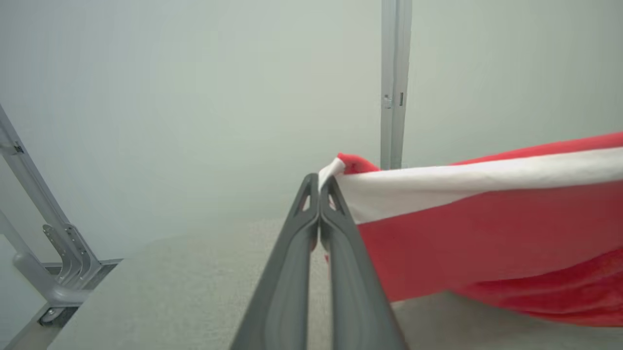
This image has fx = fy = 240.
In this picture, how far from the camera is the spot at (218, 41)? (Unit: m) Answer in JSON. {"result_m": 0.478}
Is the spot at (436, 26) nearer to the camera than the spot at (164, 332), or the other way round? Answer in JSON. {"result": "spot at (164, 332)"}
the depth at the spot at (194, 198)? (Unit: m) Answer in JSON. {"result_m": 0.626}
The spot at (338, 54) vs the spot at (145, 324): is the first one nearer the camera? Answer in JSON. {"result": false}
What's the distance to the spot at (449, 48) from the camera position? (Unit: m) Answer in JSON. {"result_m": 0.508}
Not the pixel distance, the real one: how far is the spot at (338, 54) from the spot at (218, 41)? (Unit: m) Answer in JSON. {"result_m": 0.249}
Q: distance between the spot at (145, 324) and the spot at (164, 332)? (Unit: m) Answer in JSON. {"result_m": 0.029}
